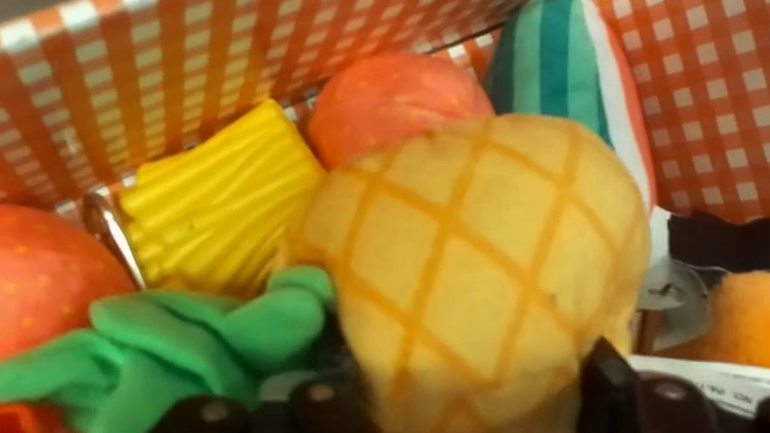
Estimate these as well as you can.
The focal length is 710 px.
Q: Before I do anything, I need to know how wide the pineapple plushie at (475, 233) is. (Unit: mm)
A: 69 mm.
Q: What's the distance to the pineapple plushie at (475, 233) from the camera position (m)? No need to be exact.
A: 0.14 m.
